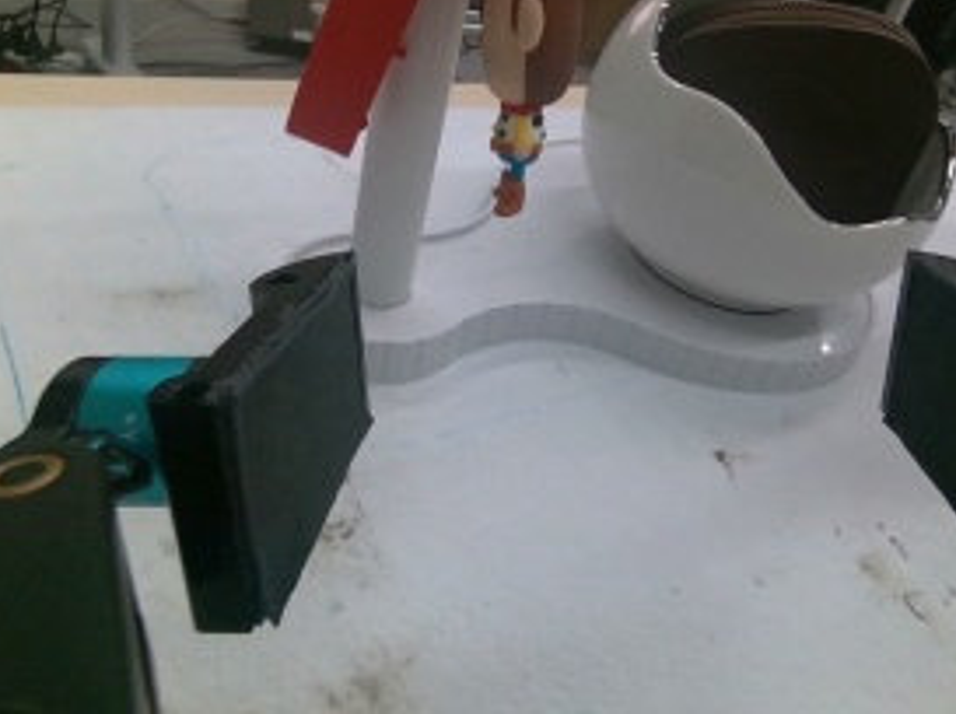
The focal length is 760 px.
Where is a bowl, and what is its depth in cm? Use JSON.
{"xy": [765, 173], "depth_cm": 22.3}
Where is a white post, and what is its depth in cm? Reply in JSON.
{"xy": [404, 173], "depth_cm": 20.6}
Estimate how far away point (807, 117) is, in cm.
26.0
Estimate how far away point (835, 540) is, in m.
0.216
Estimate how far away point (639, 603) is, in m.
0.178
